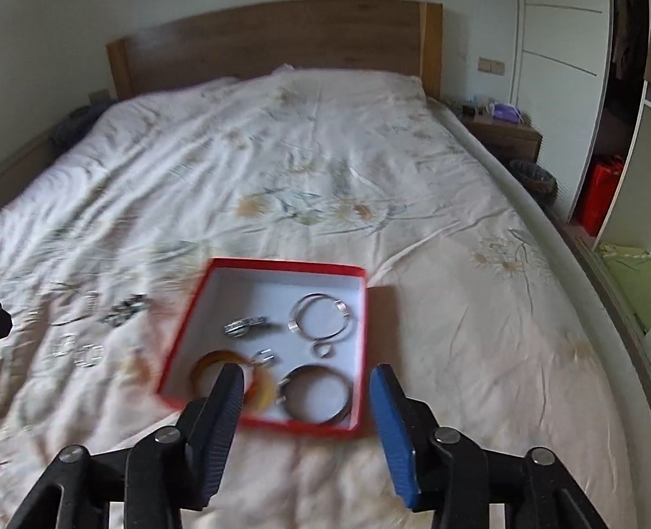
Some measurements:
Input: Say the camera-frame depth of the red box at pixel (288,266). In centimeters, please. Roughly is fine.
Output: Roughly 43 cm.
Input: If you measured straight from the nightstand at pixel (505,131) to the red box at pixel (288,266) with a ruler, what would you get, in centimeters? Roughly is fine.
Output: Roughly 152 cm.
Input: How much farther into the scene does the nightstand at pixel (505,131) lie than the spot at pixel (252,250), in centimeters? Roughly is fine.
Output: Roughly 90 cm.
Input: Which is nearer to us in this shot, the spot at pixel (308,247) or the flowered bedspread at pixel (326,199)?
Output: The spot at pixel (308,247).
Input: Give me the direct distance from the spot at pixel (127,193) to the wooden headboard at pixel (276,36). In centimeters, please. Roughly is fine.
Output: Roughly 127 cm.
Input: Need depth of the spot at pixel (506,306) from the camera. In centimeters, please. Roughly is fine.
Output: Roughly 38 cm.
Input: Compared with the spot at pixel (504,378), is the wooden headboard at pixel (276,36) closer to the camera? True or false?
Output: False.
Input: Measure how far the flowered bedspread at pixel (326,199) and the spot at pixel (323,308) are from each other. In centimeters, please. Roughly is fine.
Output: Roughly 27 cm.
